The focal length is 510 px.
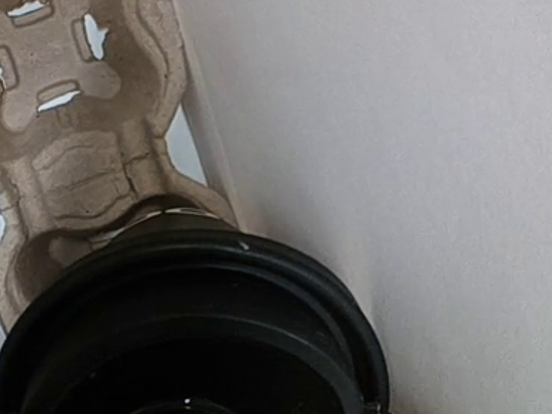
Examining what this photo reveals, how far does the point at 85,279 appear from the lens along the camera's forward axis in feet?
0.28

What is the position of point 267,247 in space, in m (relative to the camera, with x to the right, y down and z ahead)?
(-0.001, 0.007, 0.093)

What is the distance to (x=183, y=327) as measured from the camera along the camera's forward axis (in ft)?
0.26

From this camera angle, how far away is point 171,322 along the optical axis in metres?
0.08

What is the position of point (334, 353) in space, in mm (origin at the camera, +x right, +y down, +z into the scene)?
(11, 26, 88)

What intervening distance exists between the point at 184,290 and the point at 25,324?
0.03 m

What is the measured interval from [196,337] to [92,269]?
0.077 ft

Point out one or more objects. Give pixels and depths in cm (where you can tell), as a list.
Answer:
- takeout coffee (189,405): 8.2 cm
- pulp cup carrier (48,66)

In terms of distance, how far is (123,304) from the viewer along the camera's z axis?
8.3 cm

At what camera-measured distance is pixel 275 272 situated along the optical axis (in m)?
0.09

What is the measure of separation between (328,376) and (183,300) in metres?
0.03

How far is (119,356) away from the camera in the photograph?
78mm

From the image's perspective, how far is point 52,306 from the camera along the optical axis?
8.6cm

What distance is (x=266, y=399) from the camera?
86 millimetres
